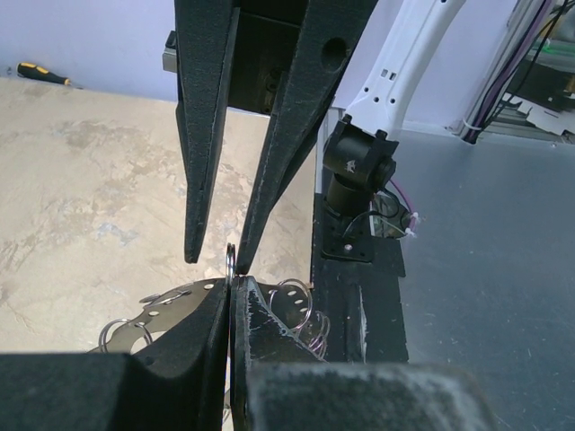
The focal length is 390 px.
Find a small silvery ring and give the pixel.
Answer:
[230, 260]

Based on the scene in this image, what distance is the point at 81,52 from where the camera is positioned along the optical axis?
746 millimetres

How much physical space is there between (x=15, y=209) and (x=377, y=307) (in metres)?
0.501

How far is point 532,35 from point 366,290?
504mm

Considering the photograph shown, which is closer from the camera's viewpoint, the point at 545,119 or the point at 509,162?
the point at 509,162

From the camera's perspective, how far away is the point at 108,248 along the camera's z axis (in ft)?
1.583

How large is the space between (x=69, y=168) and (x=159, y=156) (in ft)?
0.457

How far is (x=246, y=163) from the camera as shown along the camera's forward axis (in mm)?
647

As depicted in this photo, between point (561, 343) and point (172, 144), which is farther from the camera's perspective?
point (172, 144)

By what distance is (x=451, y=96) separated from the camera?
0.759 m

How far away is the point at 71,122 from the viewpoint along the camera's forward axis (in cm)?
65.9

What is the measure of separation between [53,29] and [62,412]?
0.901 m

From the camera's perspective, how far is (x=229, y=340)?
0.279ft

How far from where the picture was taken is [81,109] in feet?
2.275

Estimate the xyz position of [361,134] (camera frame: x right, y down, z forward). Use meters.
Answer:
(0.088, -0.098, 0.474)

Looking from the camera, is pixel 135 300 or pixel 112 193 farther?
pixel 112 193

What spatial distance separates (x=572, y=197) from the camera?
2.290 feet

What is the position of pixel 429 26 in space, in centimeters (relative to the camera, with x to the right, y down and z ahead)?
(15.0, -20.1, 42.2)
